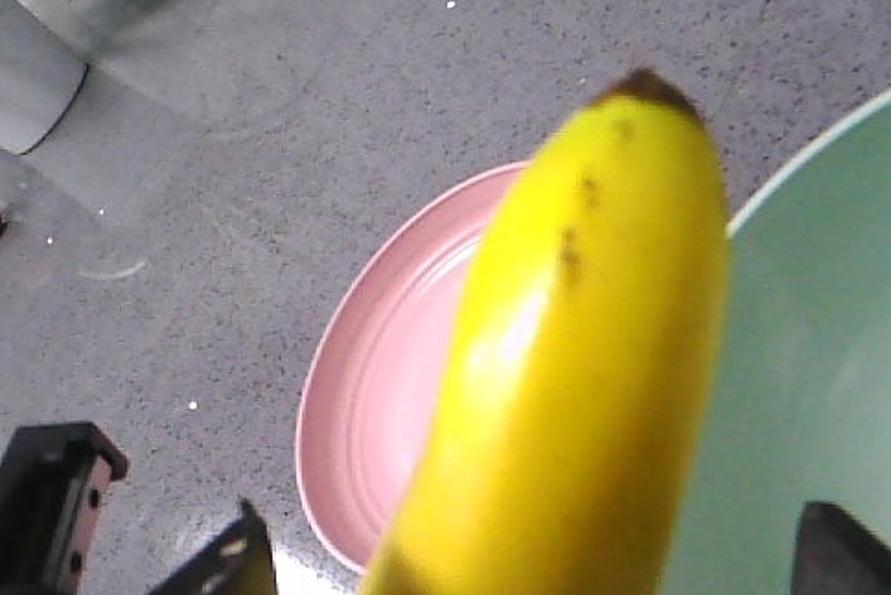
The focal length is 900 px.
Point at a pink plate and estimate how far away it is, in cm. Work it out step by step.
Pixel: (370, 389)
Opposite edges: (319, 537), (442, 195)
Apparent size = √((442 - 319)² + (537 - 195)²) = 363 px
Real size ≈ 17.3 cm
Distance = focal length × real size / apparent size = 900 × 17.3 / 363 = 42.9 cm
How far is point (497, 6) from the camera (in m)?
0.567
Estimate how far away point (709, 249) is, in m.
0.103
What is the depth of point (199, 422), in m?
0.536
